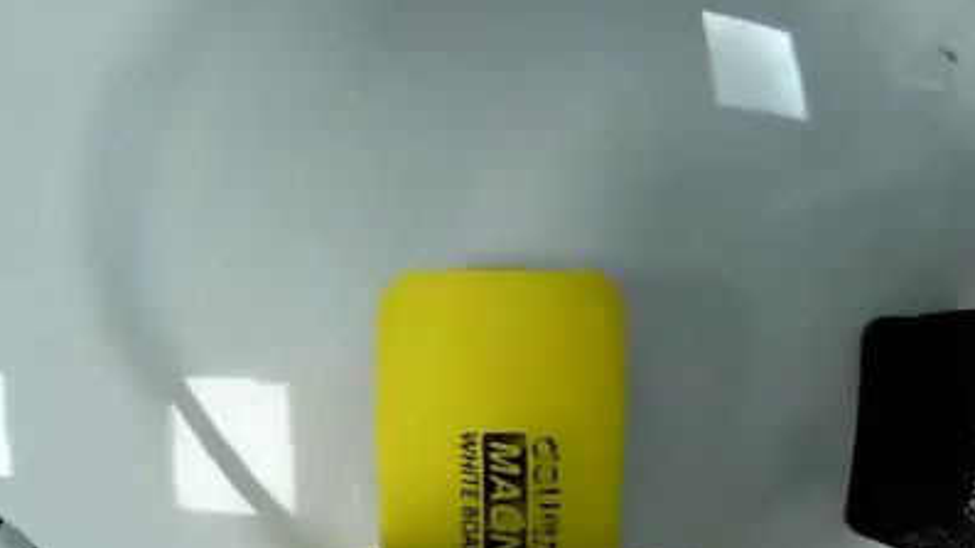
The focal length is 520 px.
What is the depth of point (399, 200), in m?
0.128
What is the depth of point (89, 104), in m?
0.121
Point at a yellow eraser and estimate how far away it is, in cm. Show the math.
Pixel: (499, 362)
Opposite edges: (381, 511), (620, 511)
Size in pixels = 620 - 381 = 239 px
Physical size ≈ 4.4 cm
Depth = focal length · physical size / size in pixels = 520 · 4.4 / 239 = 9.6 cm
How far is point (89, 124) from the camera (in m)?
0.121
